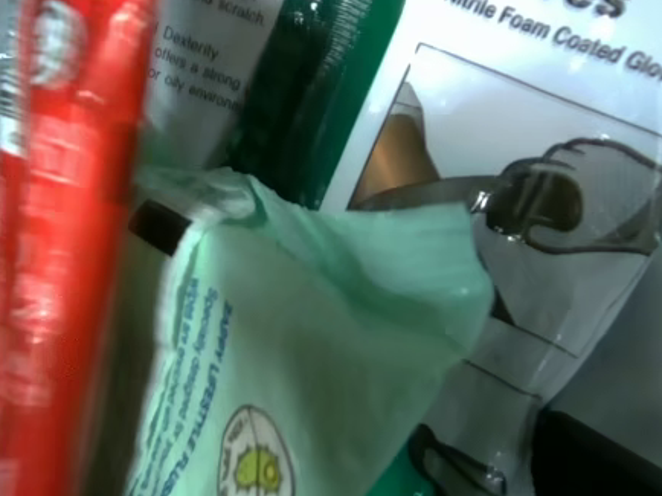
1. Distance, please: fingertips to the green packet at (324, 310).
39 millimetres.
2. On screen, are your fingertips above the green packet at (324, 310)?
No.
